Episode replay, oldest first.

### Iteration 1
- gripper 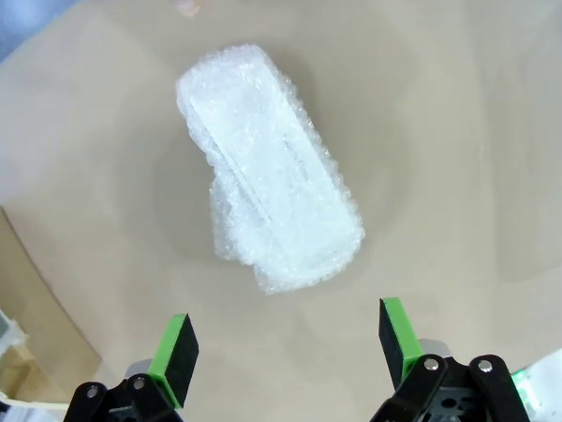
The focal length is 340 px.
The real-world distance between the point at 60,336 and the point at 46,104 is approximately 26.4 centimeters.

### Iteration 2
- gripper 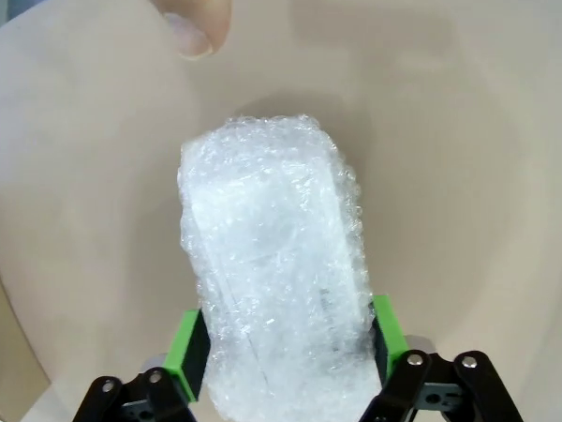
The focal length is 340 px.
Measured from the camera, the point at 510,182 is 16.3 centimeters away.
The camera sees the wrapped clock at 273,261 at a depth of 10.8 centimeters.

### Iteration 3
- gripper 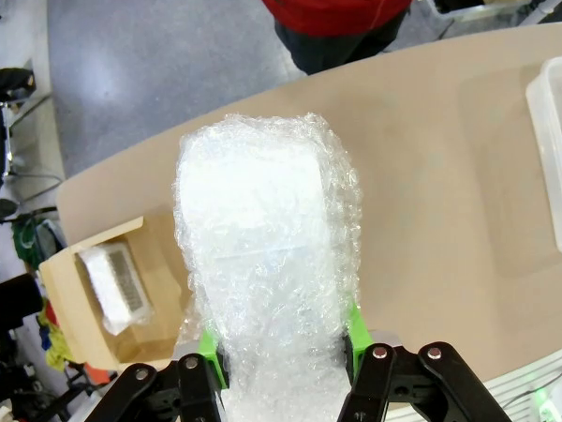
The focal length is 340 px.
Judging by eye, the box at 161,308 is 59.0 centimeters from the camera.

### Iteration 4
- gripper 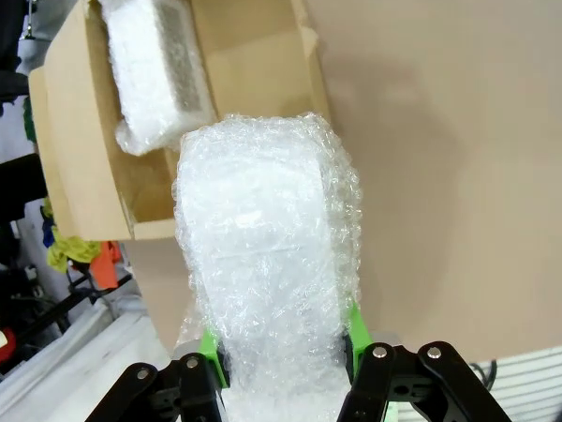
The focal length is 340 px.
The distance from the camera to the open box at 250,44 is 30.0 centimeters.
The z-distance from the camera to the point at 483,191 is 28.0 centimeters.
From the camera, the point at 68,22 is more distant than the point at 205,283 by 15.2 centimeters.
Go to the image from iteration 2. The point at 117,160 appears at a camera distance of 19.7 centimeters.
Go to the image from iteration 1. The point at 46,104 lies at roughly 25.3 centimeters from the camera.
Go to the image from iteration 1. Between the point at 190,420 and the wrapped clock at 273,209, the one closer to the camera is the wrapped clock at 273,209.
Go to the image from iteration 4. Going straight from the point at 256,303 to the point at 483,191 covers 26.4 centimeters.
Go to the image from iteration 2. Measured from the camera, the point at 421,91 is 15.8 centimeters away.
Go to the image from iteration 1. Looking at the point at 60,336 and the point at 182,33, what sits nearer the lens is the point at 182,33.
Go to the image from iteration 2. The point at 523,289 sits 18.1 centimeters from the camera.
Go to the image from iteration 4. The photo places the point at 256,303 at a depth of 11.3 centimeters.
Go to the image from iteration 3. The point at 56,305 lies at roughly 61.1 centimeters from the camera.
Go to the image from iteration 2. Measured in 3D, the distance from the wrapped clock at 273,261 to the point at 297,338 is 3.2 centimeters.
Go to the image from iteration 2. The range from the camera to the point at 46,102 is 19.2 centimeters.
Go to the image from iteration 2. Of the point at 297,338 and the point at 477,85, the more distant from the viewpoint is the point at 477,85.
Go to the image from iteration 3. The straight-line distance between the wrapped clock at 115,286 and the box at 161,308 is 10.4 centimeters.
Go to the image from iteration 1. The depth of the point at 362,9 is 22.2 centimeters.
